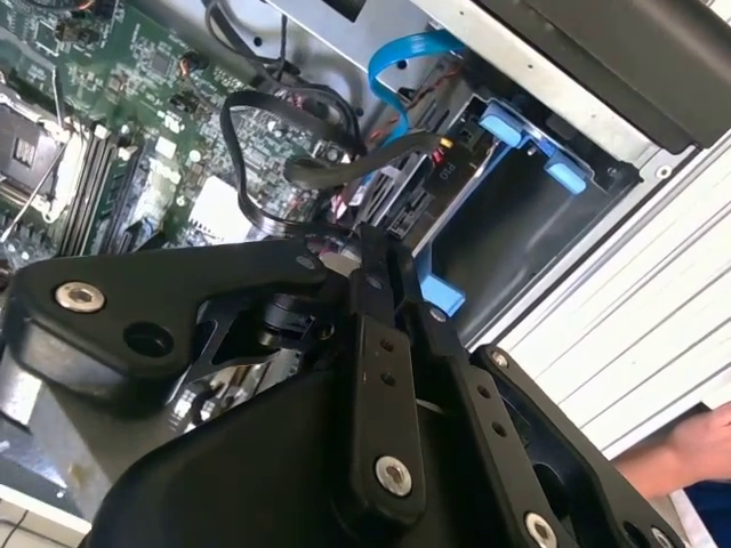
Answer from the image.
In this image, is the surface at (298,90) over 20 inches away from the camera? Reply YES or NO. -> NO
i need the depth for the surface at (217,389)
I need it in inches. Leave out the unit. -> 16.1
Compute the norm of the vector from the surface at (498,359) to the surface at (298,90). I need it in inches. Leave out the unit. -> 9.5
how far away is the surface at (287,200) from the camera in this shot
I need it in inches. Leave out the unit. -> 13.6
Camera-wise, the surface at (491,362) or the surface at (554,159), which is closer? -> surface at (491,362)
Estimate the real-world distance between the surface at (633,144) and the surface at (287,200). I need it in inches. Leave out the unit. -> 9.6
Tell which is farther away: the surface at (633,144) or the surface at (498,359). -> surface at (633,144)
